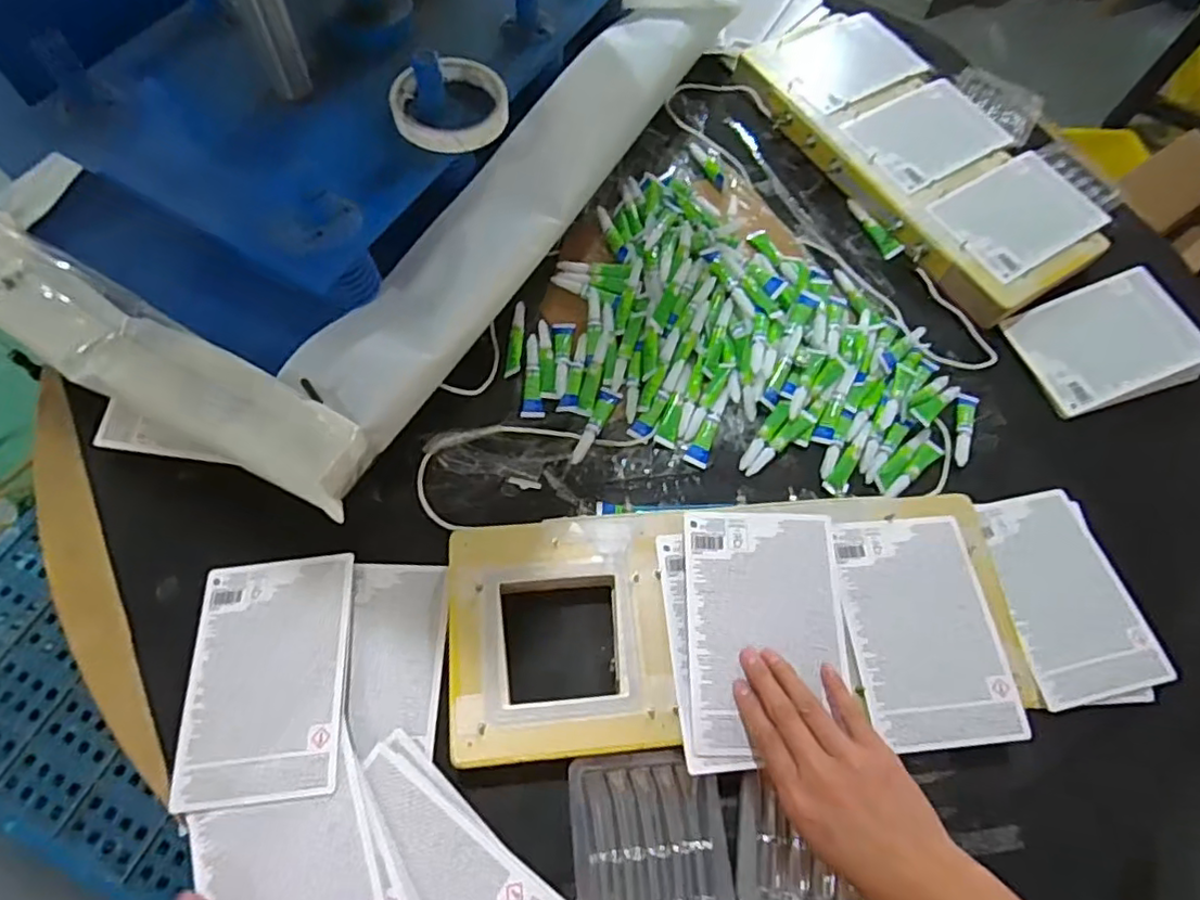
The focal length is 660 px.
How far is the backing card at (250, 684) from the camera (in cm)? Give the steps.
Opposite edges: (274, 562), (251, 805)
Real size ≈ 17.8 cm
Size in the image = √((274 - 251)² + (805 - 562)²) = 244 px
Distance from the camera = focal length × real size / size in the image = 660 × 17.8 / 244 = 48.1 cm
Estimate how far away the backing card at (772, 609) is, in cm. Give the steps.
Opposite edges: (739, 513), (750, 759)
Real size ≈ 17.9 cm
Size in the image = √((750 - 739)² + (759 - 513)²) = 246 px
Distance from the camera = focal length × real size / size in the image = 660 × 17.9 / 246 = 48.0 cm
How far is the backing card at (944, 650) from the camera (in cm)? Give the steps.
Opposite edges: (885, 520), (959, 747)
Real size ≈ 18.1 cm
Size in the image = √((959 - 885)² + (747 - 520)²) = 239 px
Distance from the camera = focal length × real size / size in the image = 660 × 18.1 / 239 = 50.0 cm
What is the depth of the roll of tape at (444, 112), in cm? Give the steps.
Opposite edges: (388, 102), (508, 102)
Real size ≈ 9.6 cm
Size in the image = 508 - 388 = 120 px
Distance from the camera = focal length × real size / size in the image = 660 × 9.6 / 120 = 52.8 cm
